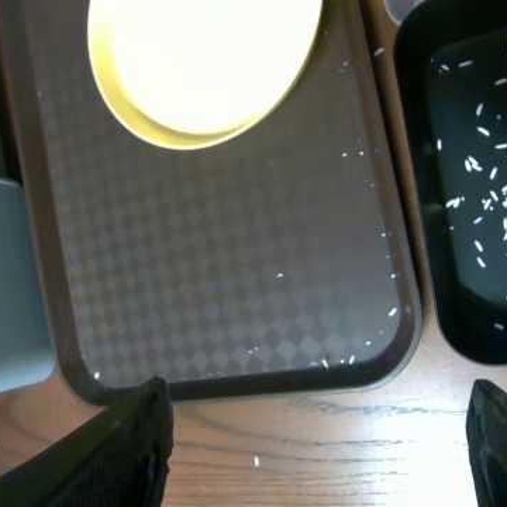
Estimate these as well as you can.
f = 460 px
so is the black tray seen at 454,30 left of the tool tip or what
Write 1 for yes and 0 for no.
0

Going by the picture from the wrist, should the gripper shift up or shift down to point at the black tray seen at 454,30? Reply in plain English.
From the wrist cam's viewpoint, getting the tool on the black tray seen at 454,30 means going up.

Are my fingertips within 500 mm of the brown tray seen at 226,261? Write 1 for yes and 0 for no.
1

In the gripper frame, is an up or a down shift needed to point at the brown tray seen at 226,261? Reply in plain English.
In gripper coordinates, pointing straight at the brown tray seen at 226,261 requires the gripper to move down.

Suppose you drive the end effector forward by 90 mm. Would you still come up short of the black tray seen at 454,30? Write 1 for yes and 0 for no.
1

